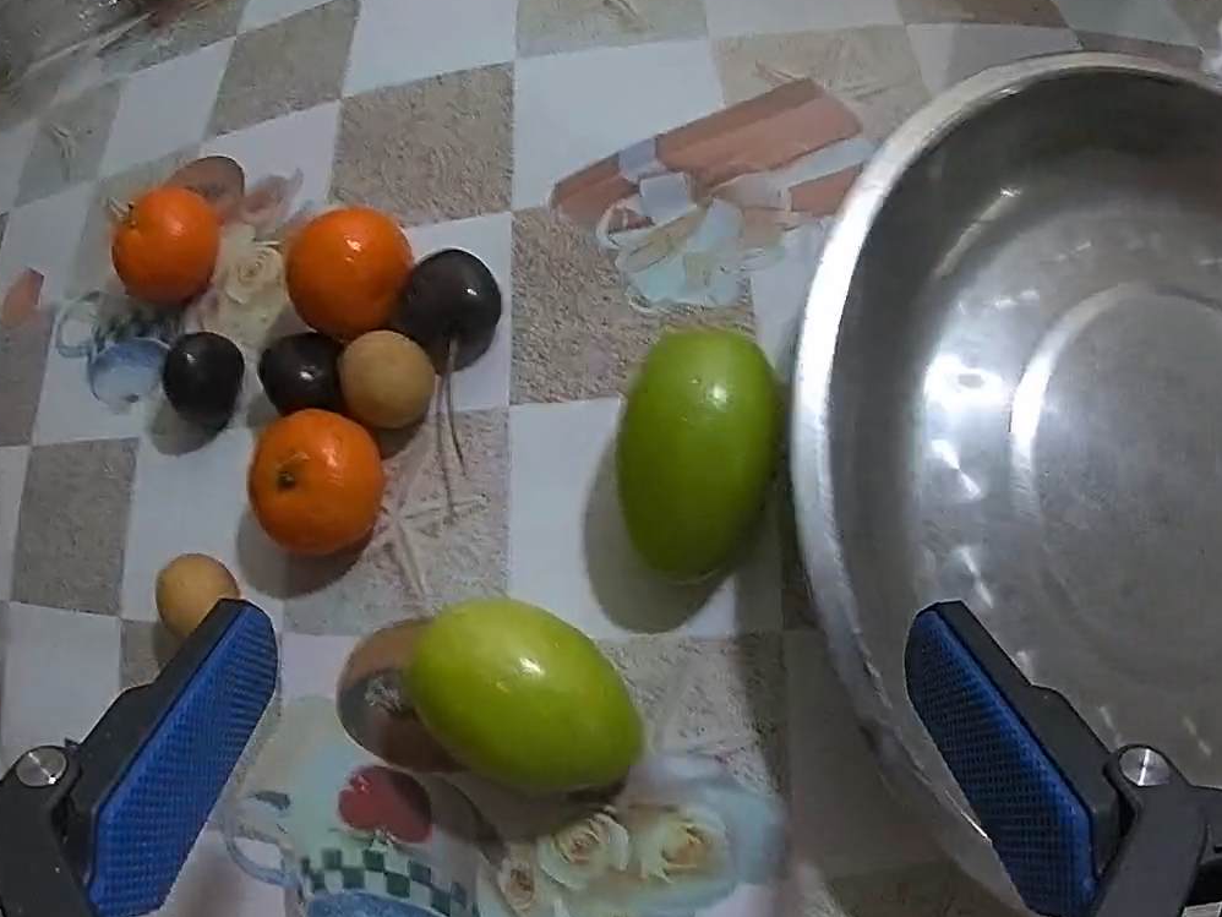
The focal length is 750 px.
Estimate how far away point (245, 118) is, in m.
0.26
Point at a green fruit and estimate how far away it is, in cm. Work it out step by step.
Location: (700, 415)
Edge pixels: (665, 573), (725, 332)
Span in the image = √((725 − 665)² + (573 − 332)²) = 248 px
Physical span ≈ 5.4 cm
Depth = focal length × physical span / span in the image = 750 × 5.4 / 248 = 16.3 cm
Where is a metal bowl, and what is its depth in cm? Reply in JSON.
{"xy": [1129, 382], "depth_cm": 16.6}
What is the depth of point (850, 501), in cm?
15.0
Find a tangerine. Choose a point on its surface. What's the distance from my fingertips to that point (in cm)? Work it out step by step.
Where the fingertips would meet: at (590, 599), depth ≈ 12.9 cm
Tangerine: at (347, 266), depth ≈ 18.9 cm
Ahead = object depth − fingertip depth = 18.9 − 12.9 = 6.0 cm
Right of the fingertips ≈ -6.4 cm
Down from the fingertips ≈ -7.0 cm
Distance = √(ahead² + right² + down²) = √(6.0² + (-6.4)² + (-7.0)²) = 11.2 cm
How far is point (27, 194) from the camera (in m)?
0.29
